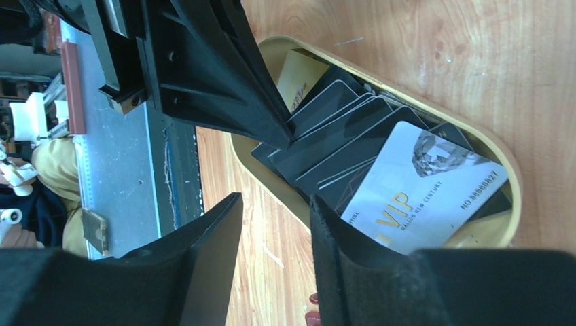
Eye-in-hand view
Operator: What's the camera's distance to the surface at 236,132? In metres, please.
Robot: around 0.18 m
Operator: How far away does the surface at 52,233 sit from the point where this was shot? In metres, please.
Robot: around 0.92 m
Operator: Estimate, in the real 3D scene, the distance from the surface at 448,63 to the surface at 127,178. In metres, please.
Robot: around 0.51 m
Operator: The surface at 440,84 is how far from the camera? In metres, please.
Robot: around 0.17 m
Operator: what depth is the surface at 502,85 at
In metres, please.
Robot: around 0.15 m
